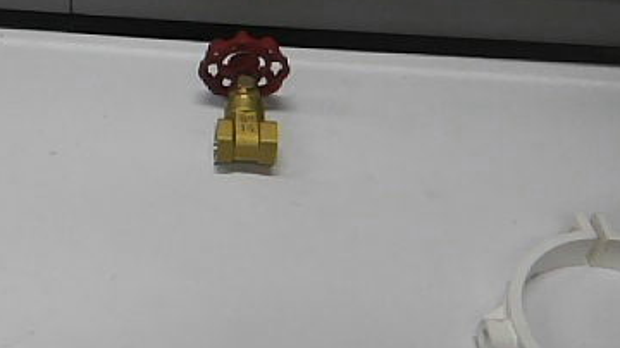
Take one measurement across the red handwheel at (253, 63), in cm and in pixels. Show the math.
Physical size ≈ 5.0 cm
Opposite edges: (200, 63), (288, 63)
Size in pixels = 288 - 200 = 88 px
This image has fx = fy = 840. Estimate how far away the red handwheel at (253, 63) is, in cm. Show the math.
Depth = focal length * physical size / size in pixels = 840 * 5.0 / 88 = 47.7 cm
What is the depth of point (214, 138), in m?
0.482
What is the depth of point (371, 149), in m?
0.490
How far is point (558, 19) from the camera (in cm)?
53.7
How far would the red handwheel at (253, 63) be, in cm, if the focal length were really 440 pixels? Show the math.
Depth = focal length * physical size / size in pixels = 440 * 5.0 / 88 = 25.0 cm
